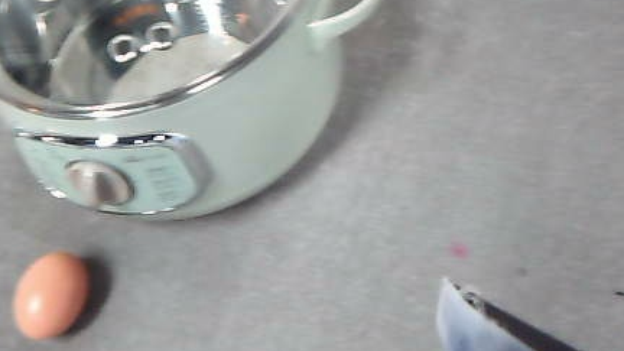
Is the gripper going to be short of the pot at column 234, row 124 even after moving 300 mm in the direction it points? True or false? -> False
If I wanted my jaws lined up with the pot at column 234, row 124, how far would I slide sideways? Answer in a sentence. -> To line the gripper up with the pot at column 234, row 124, it needs to move 3 mm right.
